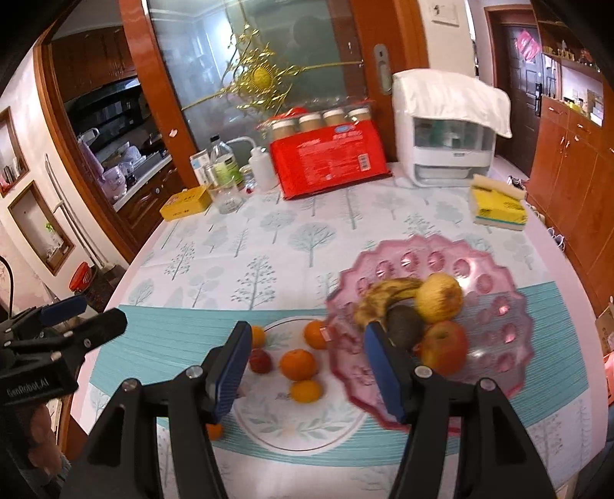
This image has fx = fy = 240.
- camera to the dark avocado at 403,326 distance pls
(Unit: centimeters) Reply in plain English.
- The estimated depth of the dark avocado at 403,326 from the camera is 25.3 cm.
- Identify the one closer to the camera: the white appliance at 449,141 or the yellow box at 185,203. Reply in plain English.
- Looking at the white appliance at 449,141 and the yellow box at 185,203, the camera sits closer to the white appliance.
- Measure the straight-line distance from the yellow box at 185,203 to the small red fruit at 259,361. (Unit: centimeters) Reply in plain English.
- Taking depth into account, the yellow box at 185,203 and the small red fruit at 259,361 are 58.9 cm apart.
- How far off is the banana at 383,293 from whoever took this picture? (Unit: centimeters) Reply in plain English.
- The range from the camera to the banana at 383,293 is 28.6 cm.
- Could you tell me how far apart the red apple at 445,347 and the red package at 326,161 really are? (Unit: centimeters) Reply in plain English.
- Going straight from the red apple at 445,347 to the red package at 326,161 covers 48.3 cm.
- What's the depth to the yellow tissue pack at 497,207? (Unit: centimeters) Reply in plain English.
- Relative to the camera, the yellow tissue pack at 497,207 sits at a depth of 36.3 cm.
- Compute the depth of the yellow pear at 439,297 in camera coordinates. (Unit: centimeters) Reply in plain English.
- The camera's distance to the yellow pear at 439,297 comes out to 25.4 cm.
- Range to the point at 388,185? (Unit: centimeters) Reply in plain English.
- In camera coordinates, the point at 388,185 has a depth of 56.5 cm.
